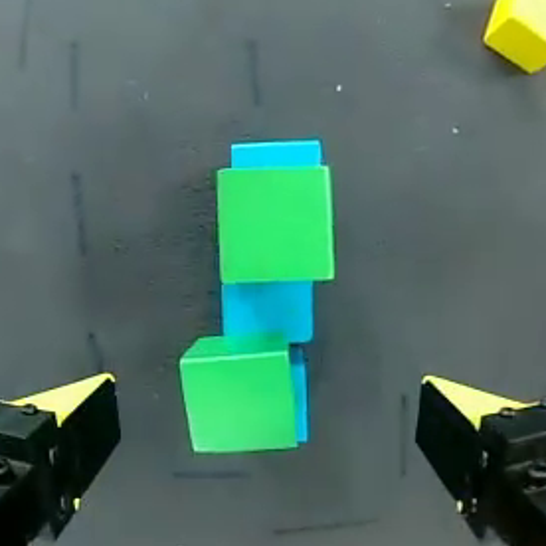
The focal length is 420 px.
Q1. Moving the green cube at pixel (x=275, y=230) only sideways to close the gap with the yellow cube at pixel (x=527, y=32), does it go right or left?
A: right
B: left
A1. A

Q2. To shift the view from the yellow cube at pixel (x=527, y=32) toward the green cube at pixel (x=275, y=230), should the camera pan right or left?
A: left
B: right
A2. A

